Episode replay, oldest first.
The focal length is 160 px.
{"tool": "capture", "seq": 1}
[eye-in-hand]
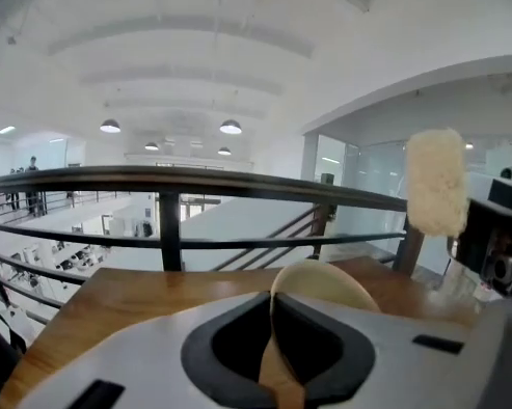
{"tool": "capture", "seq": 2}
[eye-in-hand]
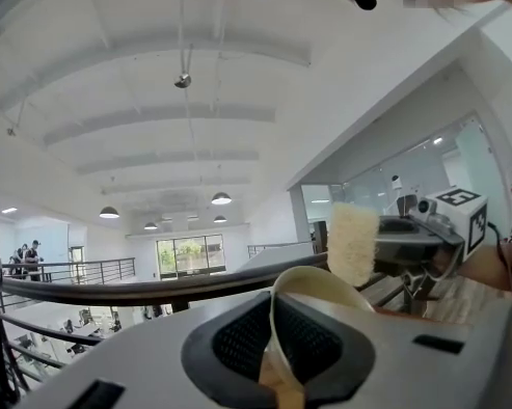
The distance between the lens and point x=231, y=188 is 6.10 meters.
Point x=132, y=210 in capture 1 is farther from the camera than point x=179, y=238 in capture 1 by 6.54 meters.
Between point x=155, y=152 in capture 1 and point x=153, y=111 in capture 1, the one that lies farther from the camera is point x=155, y=152 in capture 1.
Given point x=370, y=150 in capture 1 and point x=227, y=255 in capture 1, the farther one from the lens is point x=370, y=150 in capture 1.
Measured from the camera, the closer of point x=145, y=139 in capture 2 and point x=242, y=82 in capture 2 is point x=242, y=82 in capture 2.
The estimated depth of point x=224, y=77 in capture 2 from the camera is 2.30 meters.
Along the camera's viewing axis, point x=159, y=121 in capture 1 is 5.60 meters out.
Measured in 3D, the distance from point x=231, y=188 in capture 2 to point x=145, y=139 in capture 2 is 3.40 meters.
